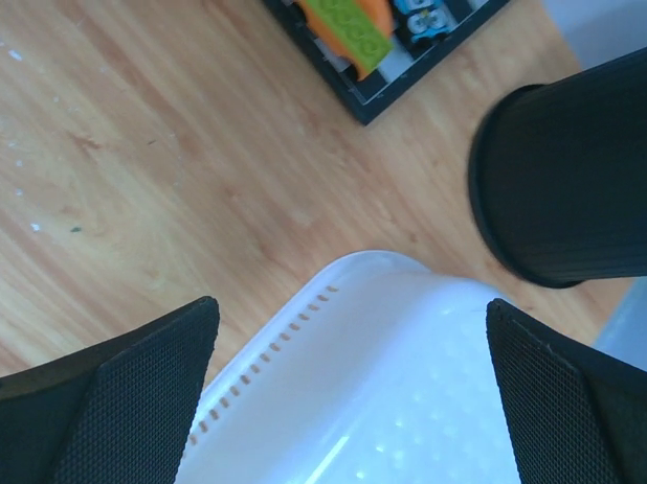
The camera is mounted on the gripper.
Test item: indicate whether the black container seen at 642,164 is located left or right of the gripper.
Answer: Pretty sure it's right.
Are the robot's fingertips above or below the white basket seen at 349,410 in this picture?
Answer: In the picture, the robot's fingertips are above the white basket seen at 349,410.
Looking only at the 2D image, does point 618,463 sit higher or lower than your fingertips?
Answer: In the 2D image, point 618,463 appears lower than the fingertips.
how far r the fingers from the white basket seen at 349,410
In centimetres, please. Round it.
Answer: roughly 14 cm
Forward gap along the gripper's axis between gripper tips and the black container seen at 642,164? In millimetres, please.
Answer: The black container seen at 642,164: 177 mm.
